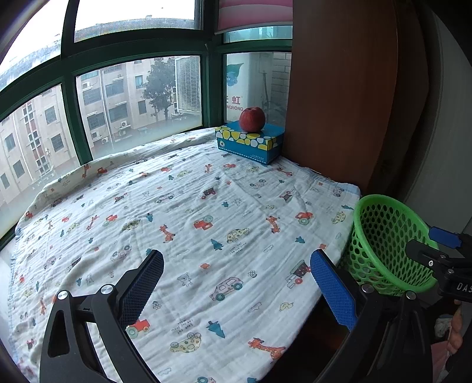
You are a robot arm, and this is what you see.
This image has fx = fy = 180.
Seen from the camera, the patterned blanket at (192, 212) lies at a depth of 39.7 cm.
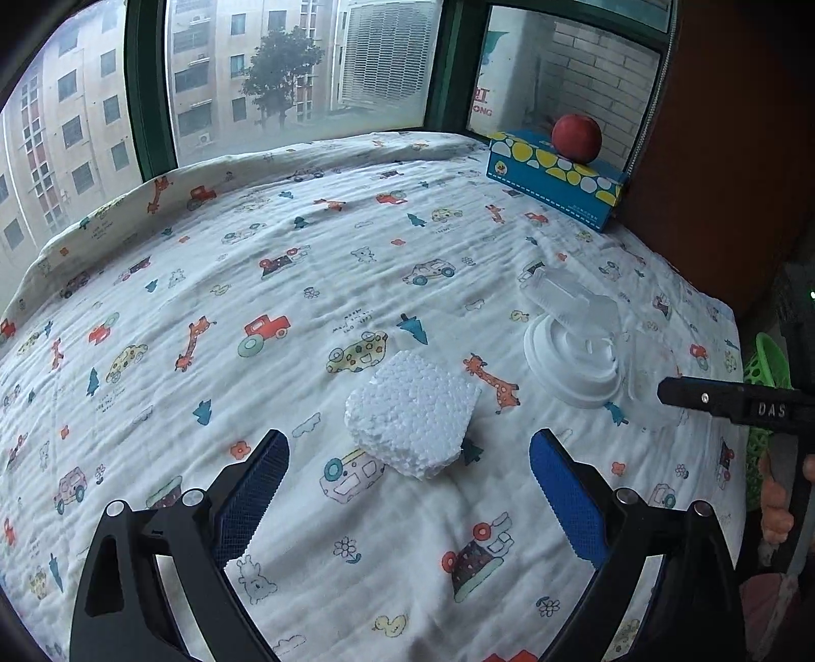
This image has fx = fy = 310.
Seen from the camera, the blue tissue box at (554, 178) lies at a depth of 39.2 cm.
